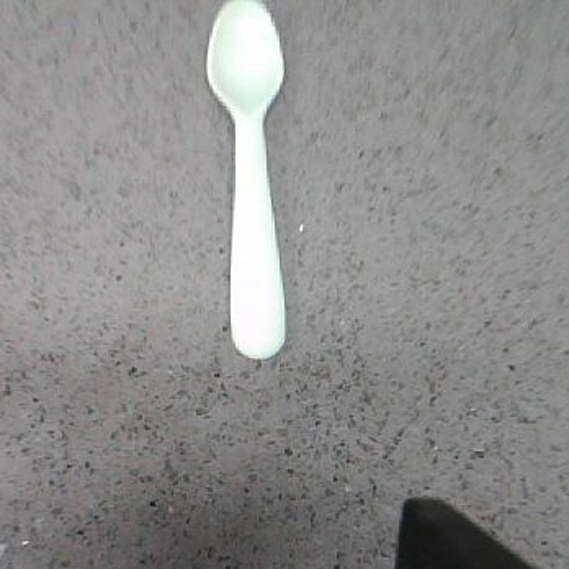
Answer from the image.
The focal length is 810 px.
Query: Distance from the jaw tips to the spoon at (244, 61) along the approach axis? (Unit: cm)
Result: 26.0 centimetres
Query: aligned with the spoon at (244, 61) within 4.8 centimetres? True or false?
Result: false
